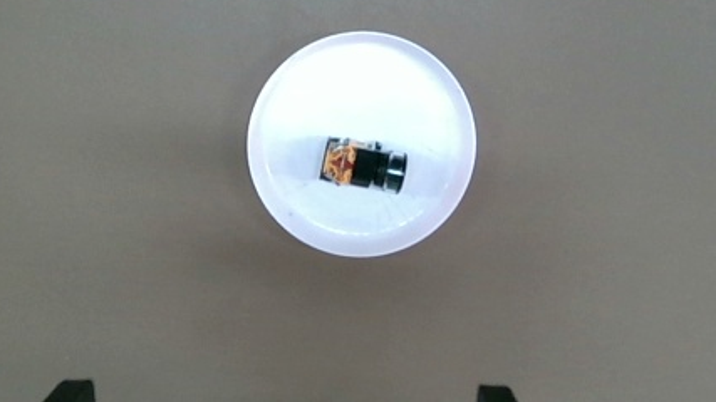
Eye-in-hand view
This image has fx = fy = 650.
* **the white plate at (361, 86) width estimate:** 18.4 centimeters.
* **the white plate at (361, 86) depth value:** 52.5 centimeters.
